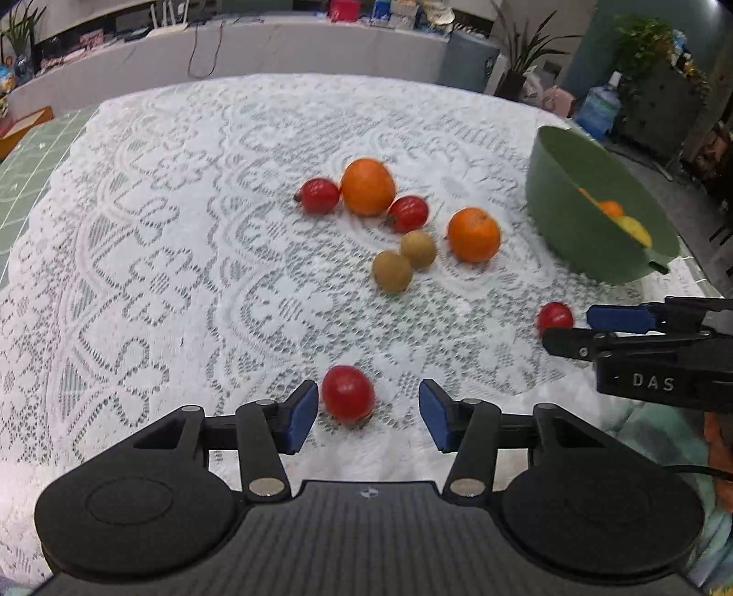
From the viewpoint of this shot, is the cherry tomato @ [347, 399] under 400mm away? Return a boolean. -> true
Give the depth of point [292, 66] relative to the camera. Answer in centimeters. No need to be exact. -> 133cm
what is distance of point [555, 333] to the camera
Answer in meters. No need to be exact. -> 0.20m
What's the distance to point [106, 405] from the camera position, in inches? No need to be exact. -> 6in
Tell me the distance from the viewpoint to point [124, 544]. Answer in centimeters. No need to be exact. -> 4cm
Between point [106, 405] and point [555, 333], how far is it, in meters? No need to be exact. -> 0.29m
